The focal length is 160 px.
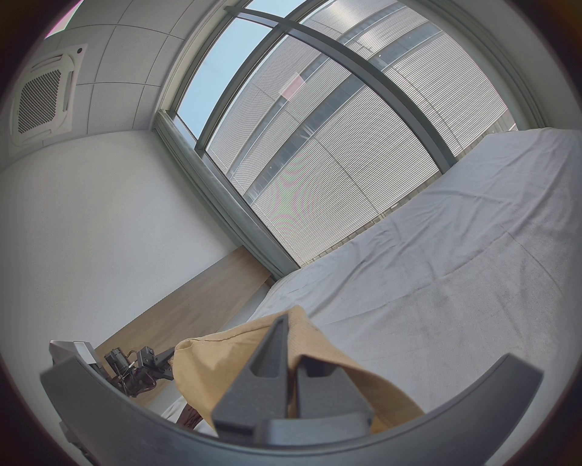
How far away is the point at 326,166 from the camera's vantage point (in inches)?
41.54

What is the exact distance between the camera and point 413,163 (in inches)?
31.62

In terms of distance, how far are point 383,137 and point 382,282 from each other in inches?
36.53

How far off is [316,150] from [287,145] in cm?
23.9

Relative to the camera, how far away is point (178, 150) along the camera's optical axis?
1335 millimetres

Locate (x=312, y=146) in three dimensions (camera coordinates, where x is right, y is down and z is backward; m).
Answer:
(0.156, -0.625, -1.049)

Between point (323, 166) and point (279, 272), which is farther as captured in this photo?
point (279, 272)

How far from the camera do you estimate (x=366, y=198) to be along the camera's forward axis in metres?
1.009

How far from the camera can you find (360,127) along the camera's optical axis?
868 mm

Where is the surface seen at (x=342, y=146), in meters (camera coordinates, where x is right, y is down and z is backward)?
(0.352, -0.594, -0.961)

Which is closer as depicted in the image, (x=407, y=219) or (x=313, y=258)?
(x=407, y=219)

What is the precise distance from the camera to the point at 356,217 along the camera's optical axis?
3.547 feet

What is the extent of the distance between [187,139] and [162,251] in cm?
130.5

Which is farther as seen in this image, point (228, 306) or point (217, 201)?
point (217, 201)

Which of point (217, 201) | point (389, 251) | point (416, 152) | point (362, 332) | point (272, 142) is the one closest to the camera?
point (362, 332)

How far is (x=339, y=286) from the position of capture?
1.962ft

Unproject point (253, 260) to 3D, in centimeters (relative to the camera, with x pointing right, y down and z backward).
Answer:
(-34.1, 25.2, -142.7)

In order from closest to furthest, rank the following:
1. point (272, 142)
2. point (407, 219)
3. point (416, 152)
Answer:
point (407, 219) < point (416, 152) < point (272, 142)

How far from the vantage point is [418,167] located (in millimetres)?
800

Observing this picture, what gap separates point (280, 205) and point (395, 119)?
3.508 ft

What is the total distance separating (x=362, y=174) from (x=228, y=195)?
3.623 ft

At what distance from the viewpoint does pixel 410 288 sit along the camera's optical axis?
323 millimetres

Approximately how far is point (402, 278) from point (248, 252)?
128.5cm
